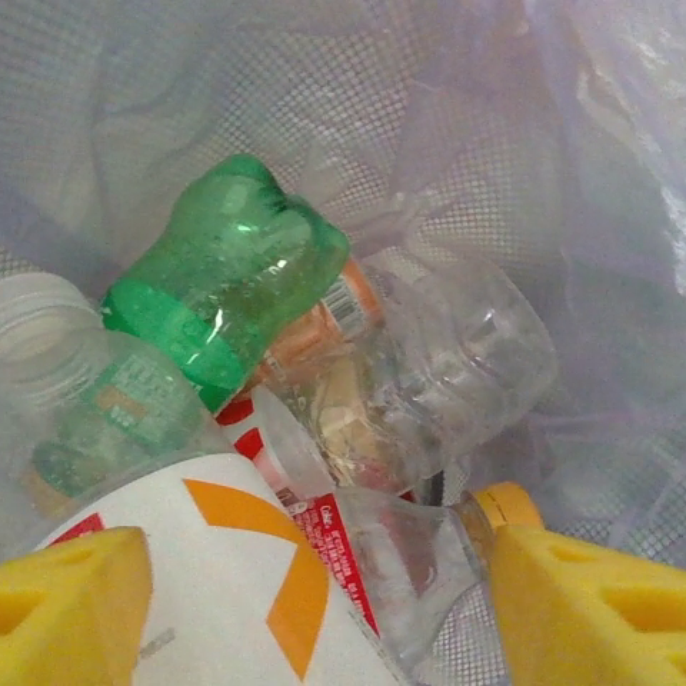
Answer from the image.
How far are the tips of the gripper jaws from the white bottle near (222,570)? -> About 1.0 inches.
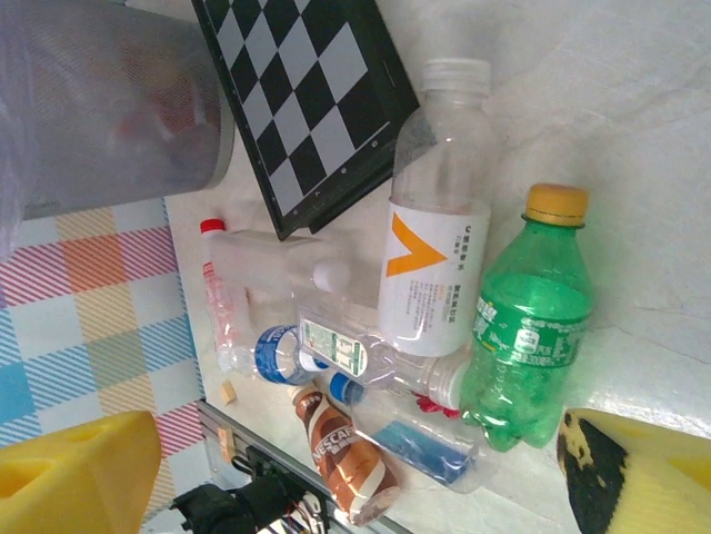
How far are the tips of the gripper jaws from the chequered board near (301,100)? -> About 12.6 inches.
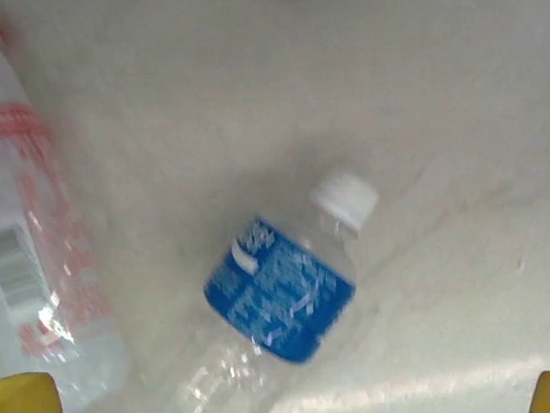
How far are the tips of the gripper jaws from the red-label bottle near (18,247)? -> About 6.9 inches.
